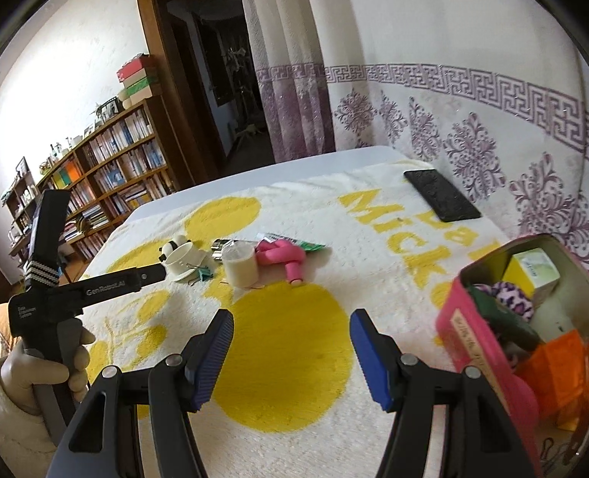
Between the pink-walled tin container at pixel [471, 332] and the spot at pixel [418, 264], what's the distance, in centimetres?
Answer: around 12.2 centimetres
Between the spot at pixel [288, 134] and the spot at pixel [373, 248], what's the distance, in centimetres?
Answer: around 59.0 centimetres
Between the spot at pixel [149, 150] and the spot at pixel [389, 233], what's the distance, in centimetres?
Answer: around 169.4 centimetres
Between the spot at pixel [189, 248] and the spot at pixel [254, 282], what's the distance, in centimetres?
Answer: around 11.8 centimetres
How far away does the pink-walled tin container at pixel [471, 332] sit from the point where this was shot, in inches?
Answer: around 4.6 inches
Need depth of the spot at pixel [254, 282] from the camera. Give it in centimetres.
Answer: around 25.6 centimetres
